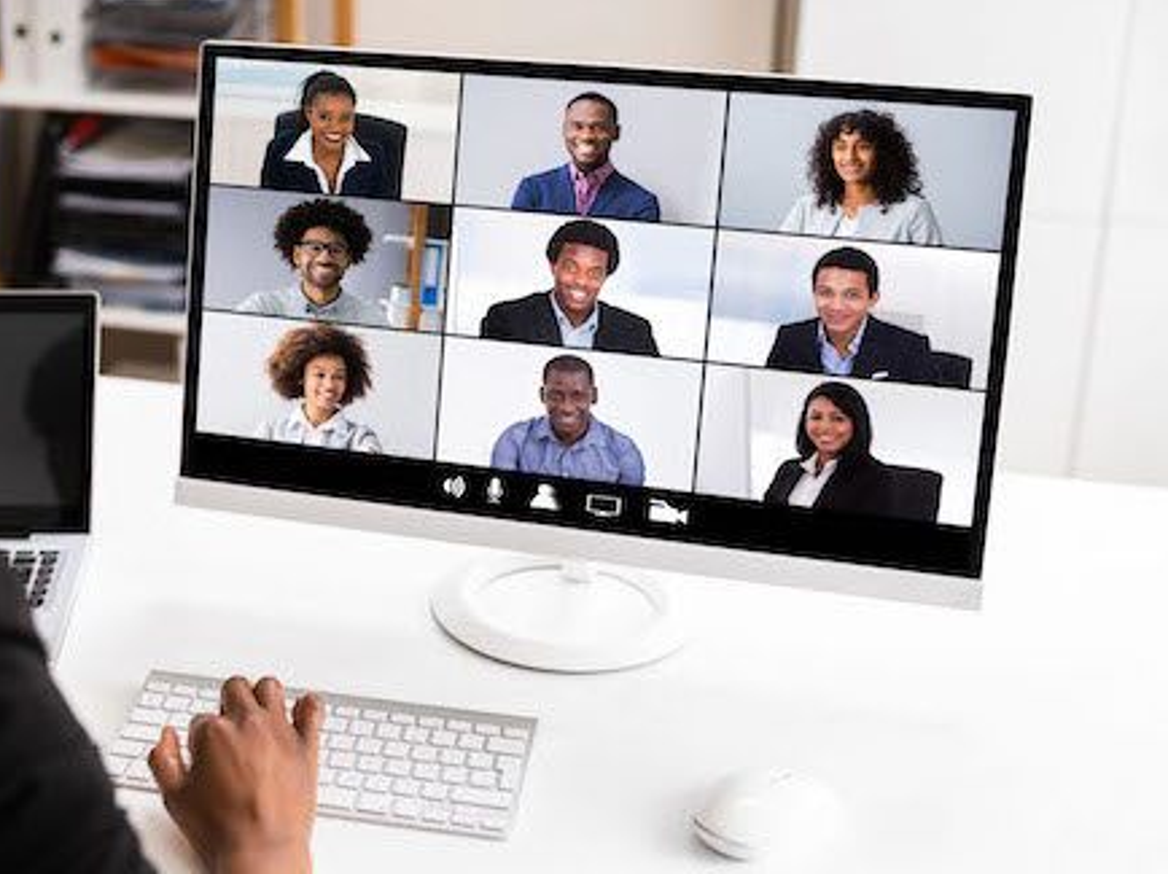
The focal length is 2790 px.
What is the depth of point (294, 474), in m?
2.00
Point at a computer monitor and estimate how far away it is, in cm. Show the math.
Location: (606, 326)
Opposite edges: (195, 286), (1002, 367)
Size in pixels = √((1002 - 195)² + (367 - 286)²) = 811 px
Actual size ≈ 55.8 cm
Depth = focal length × actual size / size in pixels = 2790 × 55.8 / 811 = 192.0 cm
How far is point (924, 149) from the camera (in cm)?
185.1
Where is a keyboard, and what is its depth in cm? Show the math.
Location: (364, 757)
Opposite edges: (127, 719), (520, 778)
Size in pixels = √((520 - 127)² + (778 - 719)²) = 397 px
Actual size ≈ 26.0 cm
Depth = focal length × actual size / size in pixels = 2790 × 26.0 / 397 = 182.7 cm
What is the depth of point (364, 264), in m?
1.96
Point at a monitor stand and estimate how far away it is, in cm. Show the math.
Location: (558, 614)
Opposite edges: (434, 601), (684, 630)
Size in pixels = √((684 - 434)² + (630 - 601)²) = 252 px
Actual size ≈ 18.1 cm
Depth = focal length × actual size / size in pixels = 2790 × 18.1 / 252 = 200.4 cm
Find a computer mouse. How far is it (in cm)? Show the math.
Location: (765, 816)
Opposite edges: (692, 821), (838, 808)
Size in pixels = √((838 - 692)² + (821 - 808)²) = 147 px
Actual size ≈ 9.1 cm
Depth = focal length × actual size / size in pixels = 2790 × 9.1 / 147 = 172.7 cm
